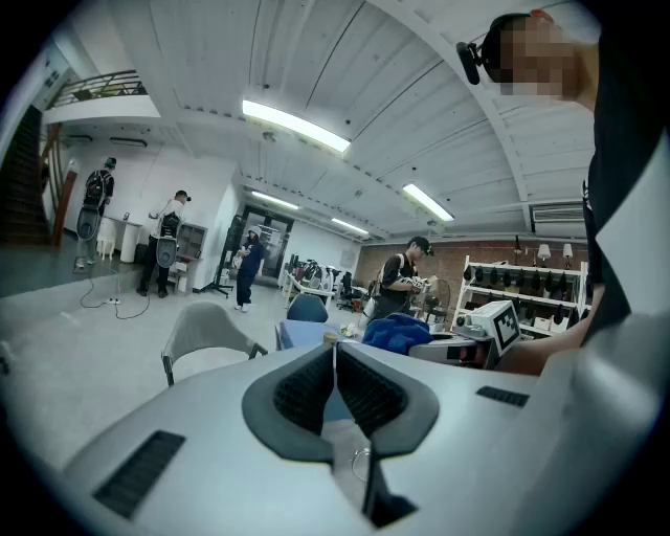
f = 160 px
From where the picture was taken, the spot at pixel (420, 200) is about 2.3m away.
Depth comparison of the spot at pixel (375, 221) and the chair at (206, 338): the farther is the spot at pixel (375, 221).
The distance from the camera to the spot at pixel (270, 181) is 3.7m.
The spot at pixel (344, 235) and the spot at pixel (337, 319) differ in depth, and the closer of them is the spot at pixel (337, 319).
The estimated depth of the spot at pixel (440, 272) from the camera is 3.7m.
